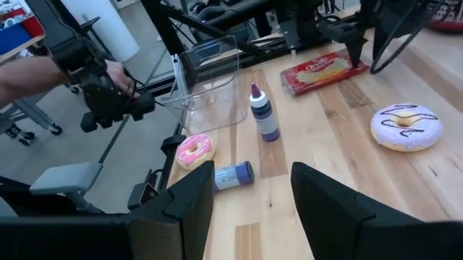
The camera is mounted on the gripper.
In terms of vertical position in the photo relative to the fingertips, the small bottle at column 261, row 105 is further up.
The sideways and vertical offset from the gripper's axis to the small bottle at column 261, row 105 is 39 mm to the right and 42 mm down.
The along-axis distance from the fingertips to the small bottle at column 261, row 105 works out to 286 mm.
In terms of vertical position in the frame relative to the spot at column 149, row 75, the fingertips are further down.
